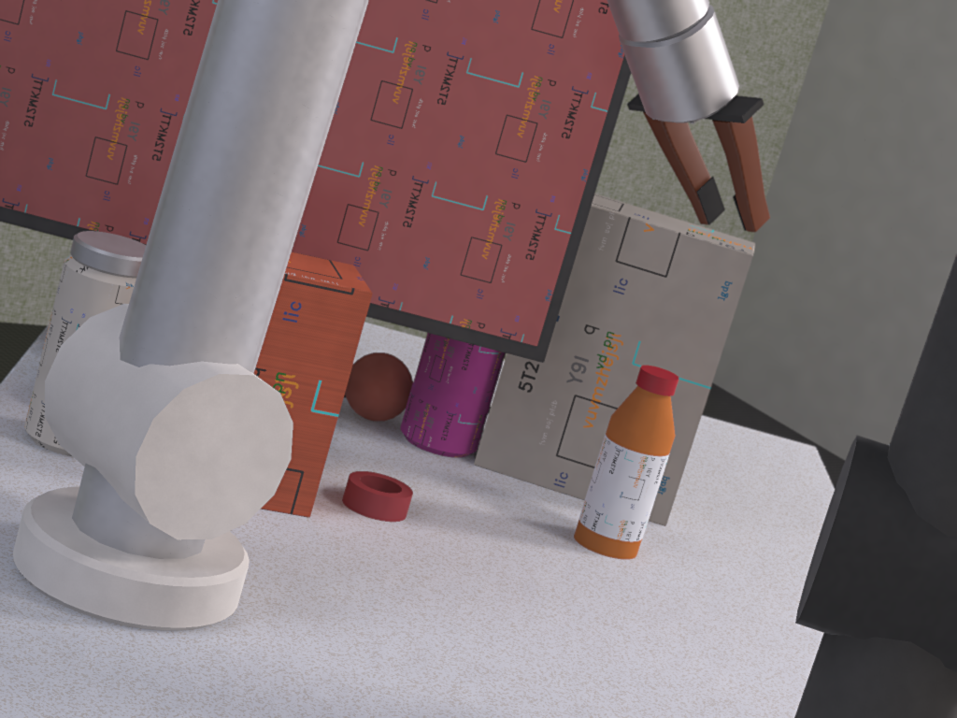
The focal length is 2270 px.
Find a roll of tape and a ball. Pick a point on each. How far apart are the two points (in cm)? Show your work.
Roll of tape: at (378, 496), depth ≈ 163.8 cm
Ball: at (378, 386), depth ≈ 184.0 cm
Gap across the image ≈ 7.8 cm
Depth gap = 184.0 - 163.8 = 20.2 cm
Total distance = √(gap across the image² + depth gap²) = √(7.8² + 20.2²) = 21.7 cm
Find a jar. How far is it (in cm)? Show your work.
Position in the image: (450, 396)
Edge pixels: (434, 454), (466, 343)
Size in pixels = √((466 - 434)² + (454 - 343)²) = 116 px
True size ≈ 9.5 cm
Depth = focal length · true size / size in pixels = 2270 · 9.5 / 116 = 185.9 cm
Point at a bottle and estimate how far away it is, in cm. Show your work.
Position in the image: (629, 467)
Edge pixels: (602, 555), (661, 368)
Size in pixels = √((661 - 602)² + (555 - 368)²) = 196 px
True size ≈ 14.7 cm
Depth = focal length · true size / size in pixels = 2270 · 14.7 / 196 = 170.2 cm
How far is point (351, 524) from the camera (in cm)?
161.8
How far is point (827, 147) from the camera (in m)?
5.359
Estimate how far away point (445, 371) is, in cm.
181.1
